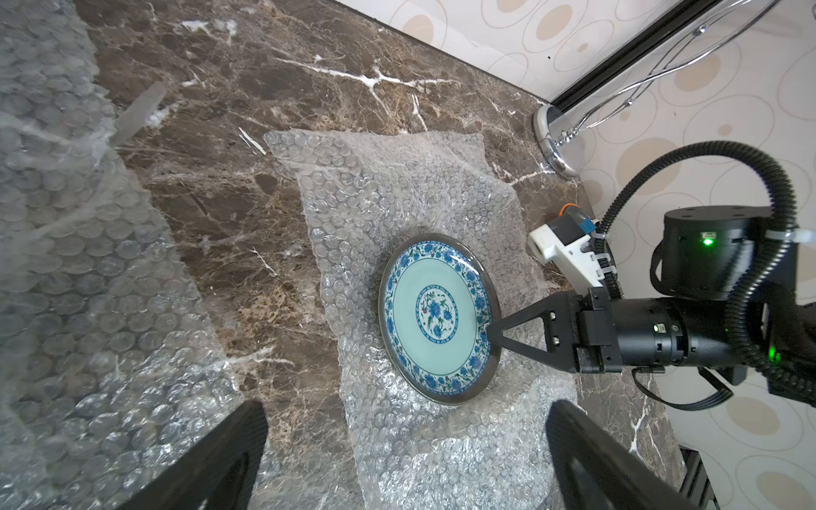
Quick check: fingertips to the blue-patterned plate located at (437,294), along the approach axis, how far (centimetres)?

Around 18.1 centimetres forward.

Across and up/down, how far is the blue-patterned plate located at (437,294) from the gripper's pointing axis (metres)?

It's 0.034 metres to the right and 0.078 metres down.

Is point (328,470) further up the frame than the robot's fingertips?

No.

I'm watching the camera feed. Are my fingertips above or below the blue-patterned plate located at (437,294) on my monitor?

The fingertips appear below the blue-patterned plate located at (437,294) in the picture.

